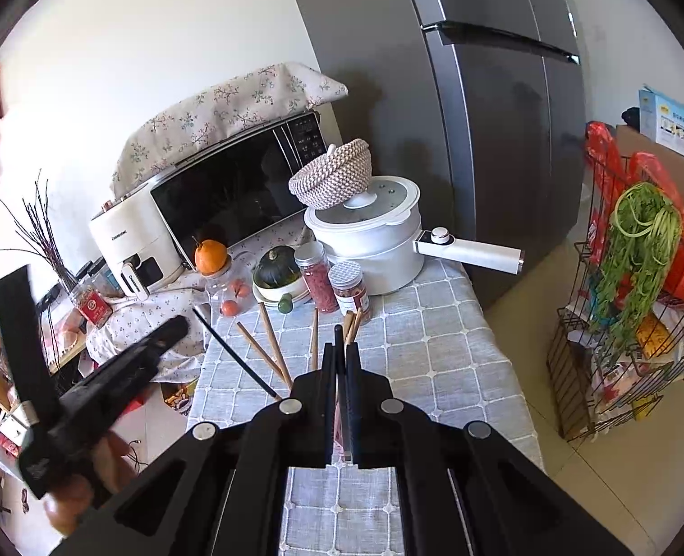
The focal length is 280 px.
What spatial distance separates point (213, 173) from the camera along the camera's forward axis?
22.53 inches

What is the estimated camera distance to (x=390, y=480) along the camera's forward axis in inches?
11.74

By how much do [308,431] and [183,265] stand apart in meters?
0.82

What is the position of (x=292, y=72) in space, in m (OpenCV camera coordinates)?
(-0.114, -0.479, 0.510)

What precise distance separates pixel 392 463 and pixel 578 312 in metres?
0.60

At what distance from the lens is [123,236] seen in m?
0.57

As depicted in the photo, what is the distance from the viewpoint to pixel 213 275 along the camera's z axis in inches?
23.32

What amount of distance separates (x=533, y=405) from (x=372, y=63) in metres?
0.98

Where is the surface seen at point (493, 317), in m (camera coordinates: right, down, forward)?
(0.494, 0.126, 0.800)

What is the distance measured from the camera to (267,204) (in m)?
0.68

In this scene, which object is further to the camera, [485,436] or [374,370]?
[374,370]

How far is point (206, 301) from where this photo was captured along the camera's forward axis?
71.5 centimetres

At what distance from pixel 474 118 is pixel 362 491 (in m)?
0.66

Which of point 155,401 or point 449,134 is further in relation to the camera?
point 155,401

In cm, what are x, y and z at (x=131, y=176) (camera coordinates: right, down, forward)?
(-45.4, -22.2, 44.2)

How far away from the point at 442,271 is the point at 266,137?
0.51 meters

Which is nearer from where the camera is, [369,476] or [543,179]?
[369,476]

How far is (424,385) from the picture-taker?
40.0 centimetres

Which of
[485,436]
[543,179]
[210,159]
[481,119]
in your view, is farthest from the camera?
[543,179]

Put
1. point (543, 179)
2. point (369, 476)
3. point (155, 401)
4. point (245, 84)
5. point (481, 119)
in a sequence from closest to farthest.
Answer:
point (369, 476), point (481, 119), point (245, 84), point (543, 179), point (155, 401)

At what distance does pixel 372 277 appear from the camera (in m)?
0.53

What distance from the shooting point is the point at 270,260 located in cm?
60.1

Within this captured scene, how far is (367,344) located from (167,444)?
86.0 centimetres
